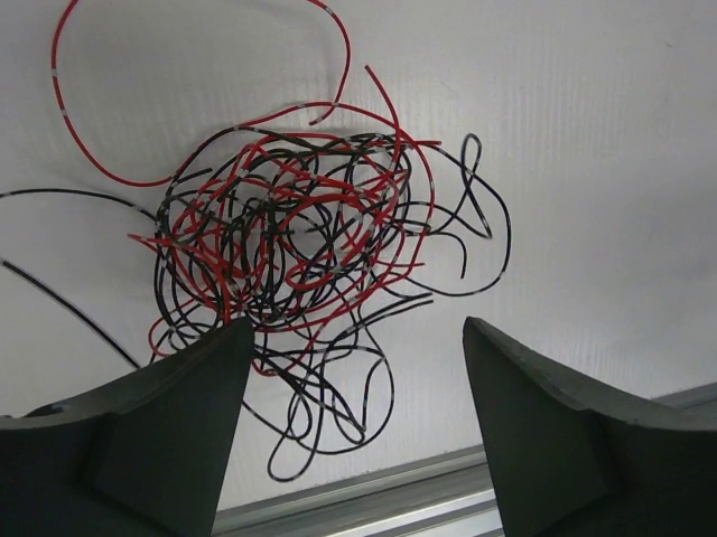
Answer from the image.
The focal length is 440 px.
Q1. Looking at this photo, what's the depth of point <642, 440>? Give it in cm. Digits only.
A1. 5.3

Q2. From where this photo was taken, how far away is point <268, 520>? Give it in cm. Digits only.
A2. 26.8

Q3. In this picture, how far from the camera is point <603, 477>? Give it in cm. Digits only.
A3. 6.1

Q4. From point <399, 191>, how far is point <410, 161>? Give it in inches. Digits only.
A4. 0.6

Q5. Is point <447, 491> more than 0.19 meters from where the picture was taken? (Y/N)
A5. Y.

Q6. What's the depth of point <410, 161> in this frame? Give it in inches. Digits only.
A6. 8.1

